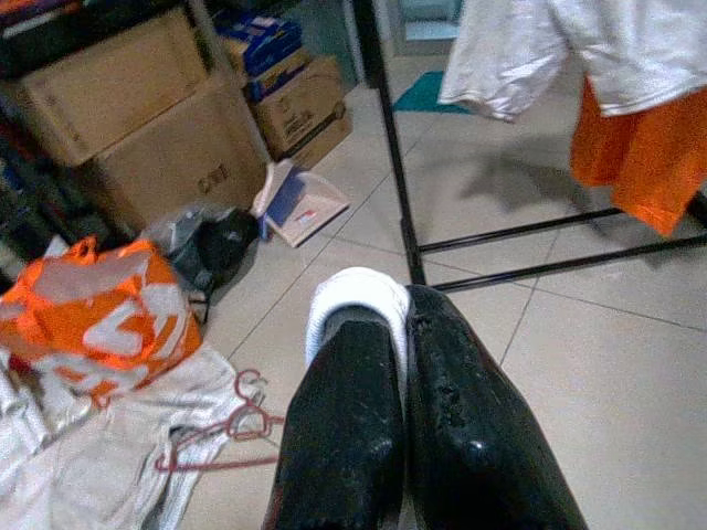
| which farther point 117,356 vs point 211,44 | Point 211,44. |
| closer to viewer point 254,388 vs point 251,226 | Point 254,388. |
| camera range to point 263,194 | 128.5 cm. |
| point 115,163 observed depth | 109.2 cm. |
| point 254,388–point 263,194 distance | 58.4 cm. |
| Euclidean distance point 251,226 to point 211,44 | 47.1 cm. |
